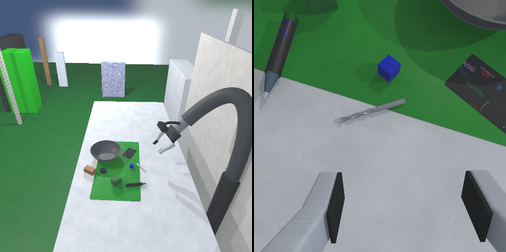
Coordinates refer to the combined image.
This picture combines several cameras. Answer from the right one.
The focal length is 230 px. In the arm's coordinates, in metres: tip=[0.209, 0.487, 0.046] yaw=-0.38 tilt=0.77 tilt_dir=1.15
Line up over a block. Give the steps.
Block: at (389, 68)
Spot straight below the gripper: (390, 189)
Error right in the picture ≈ 0.000 m
Error up in the picture ≈ 0.123 m
Picture right, in the arm's axes = (cos(yaw), sin(yaw)) = (cos(-0.38), sin(-0.38)) = (0.929, -0.371)
Picture up, in the arm's axes = (-sin(yaw), cos(yaw)) = (0.371, 0.929)
Move = error right × picture right + error up × picture up = 0.000 × (0.929, -0.371) + 0.123 × (0.371, 0.929) = (0.046, 0.114) m
New position = tip + move = (0.209, 0.487) + (0.046, 0.114) = (0.255, 0.601) m
Distance to move = √(0.046² + 0.114²) = 0.123 m
Lined up before moving (within 0.02 m)? 0.123 ≥ 0.02, so no
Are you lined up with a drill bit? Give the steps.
Drill bit: at (372, 110)
Spot straight below the gripper: (390, 189)
Error right in the picture ≈ -0.017 m
Error up in the picture ≈ 0.080 m
Picture right, in the arm's axes = (cos(yaw), sin(yaw)) = (cos(-0.38), sin(-0.38)) = (0.929, -0.371)
Picture up, in the arm's axes = (-sin(yaw), cos(yaw)) = (0.371, 0.929)
Move = error right × picture right + error up × picture up = -0.017 × (0.929, -0.371) + 0.080 × (0.371, 0.929) = (0.014, 0.081) m
New position = tip + move = (0.209, 0.487) + (0.014, 0.081) = (0.223, 0.568) m
Distance to move = √(0.014² + 0.081²) = 0.082 m
Lined up (within 0.02 m)? 0.082 ≥ 0.02, so no
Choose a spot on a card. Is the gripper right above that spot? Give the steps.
Card: at (490, 93)
Spot straight below the gripper: (390, 189)
Error right in the picture ≈ 0.113 m
Error up in the picture ≈ 0.102 m
Picture right, in the arm's axes = (cos(yaw), sin(yaw)) = (cos(-0.38), sin(-0.38)) = (0.929, -0.371)
Picture up, in the arm's axes = (-sin(yaw), cos(yaw)) = (0.371, 0.929)
Move = error right × picture right + error up × picture up = 0.113 × (0.929, -0.371) + 0.102 × (0.371, 0.929) = (0.143, 0.053) m
New position = tip + move = (0.209, 0.487) + (0.143, 0.053) = (0.352, 0.540) m
Distance to move = √(0.143² + 0.053²) = 0.153 m
Lined up (within 0.02 m)? 0.153 ≥ 0.02, so no
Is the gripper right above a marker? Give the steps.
Marker: at (279, 51)
Spot straight below the gripper: (390, 189)
Error right in the picture ≈ -0.116 m
Error up in the picture ≈ 0.143 m
Picture right, in the arm's axes = (cos(yaw), sin(yaw)) = (cos(-0.38), sin(-0.38)) = (0.929, -0.371)
Picture up, in the arm's axes = (-sin(yaw), cos(yaw)) = (0.371, 0.929)
Move = error right × picture right + error up × picture up = -0.116 × (0.929, -0.371) + 0.143 × (0.371, 0.929) = (-0.055, 0.176) m
New position = tip + move = (0.209, 0.487) + (-0.055, 0.176) = (0.154, 0.663) m
Distance to move = √((-0.055)² + 0.176²) = 0.184 m
Lined up (within 0.02 m)? 0.184 ≥ 0.02, so no
